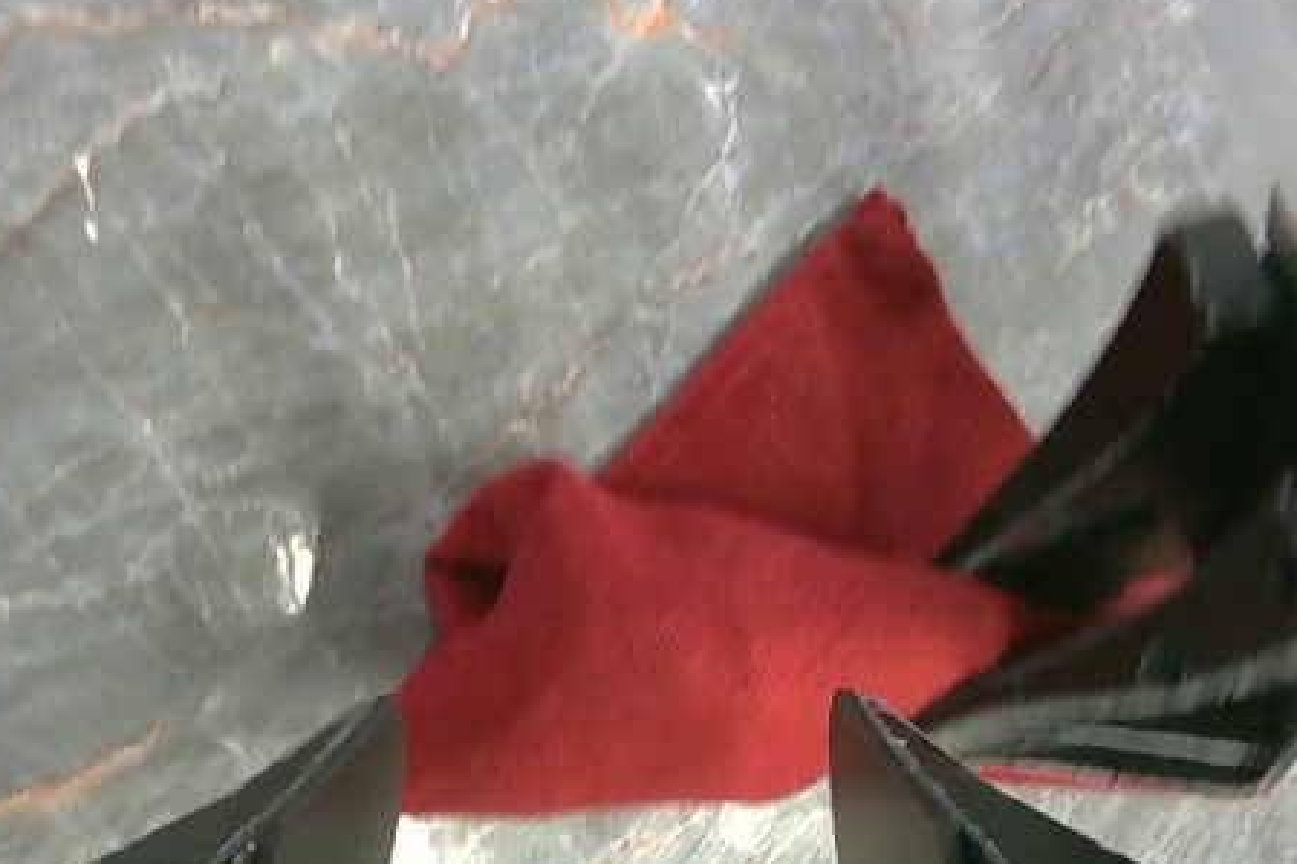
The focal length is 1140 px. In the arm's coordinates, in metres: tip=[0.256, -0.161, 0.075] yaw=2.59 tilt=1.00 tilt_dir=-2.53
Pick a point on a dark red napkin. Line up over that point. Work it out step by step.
Dark red napkin: pixel (657, 622)
Spot straight below the gripper: (507, 705)
Gap right in the picture ≈ 0.023 m
Gap up in the picture ≈ 0.013 m
Picture right, in the arm's axes = (cos(yaw), sin(yaw)) = (cos(2.59), sin(2.59)) = (-0.852, 0.524)
Picture up, in the arm's axes = (-sin(yaw), cos(yaw)) = (-0.524, -0.852)
Move = gap right · picture right + gap up · picture up = 0.023 · (-0.852, 0.524) + 0.013 · (-0.524, -0.852) = (-0.026, 0.001) m
Target = tip + move = (0.256, -0.161) + (-0.026, 0.001) = (0.230, -0.160) m
Length of the move = √((-0.026)² + 0.001²) = 0.026 m
Lined up before the move (within 0.02 m)? 0.026 ≥ 0.02, so no
